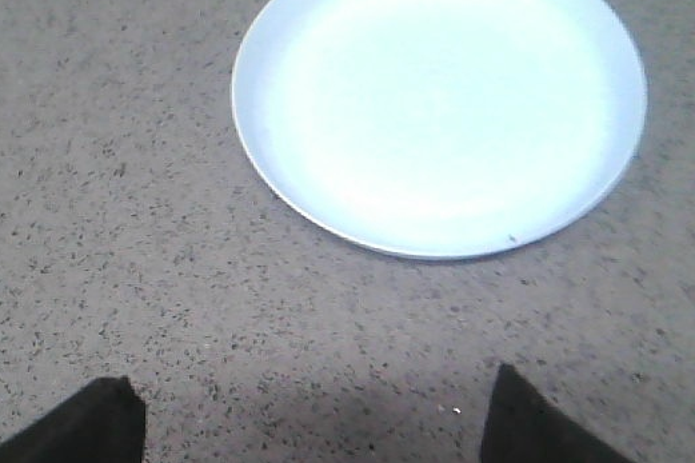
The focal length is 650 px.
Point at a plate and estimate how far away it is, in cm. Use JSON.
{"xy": [432, 122], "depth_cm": 31.9}
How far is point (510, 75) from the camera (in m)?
0.33
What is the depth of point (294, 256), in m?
0.29
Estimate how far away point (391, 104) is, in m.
0.33
